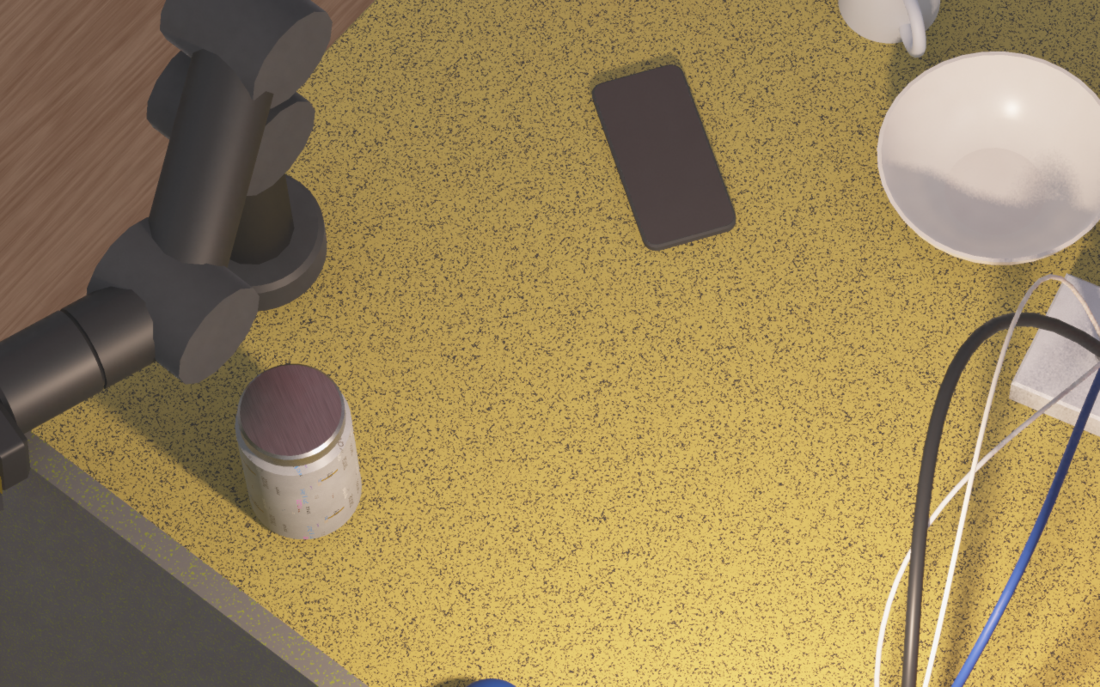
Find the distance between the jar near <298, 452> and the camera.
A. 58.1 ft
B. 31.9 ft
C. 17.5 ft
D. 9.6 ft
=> D
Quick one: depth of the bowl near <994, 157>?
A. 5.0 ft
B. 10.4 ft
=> B
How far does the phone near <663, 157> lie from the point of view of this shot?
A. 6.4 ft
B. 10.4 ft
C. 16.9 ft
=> B
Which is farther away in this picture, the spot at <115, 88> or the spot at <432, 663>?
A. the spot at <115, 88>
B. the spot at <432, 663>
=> A
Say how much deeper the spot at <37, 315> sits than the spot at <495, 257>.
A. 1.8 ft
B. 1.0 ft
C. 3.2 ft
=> C
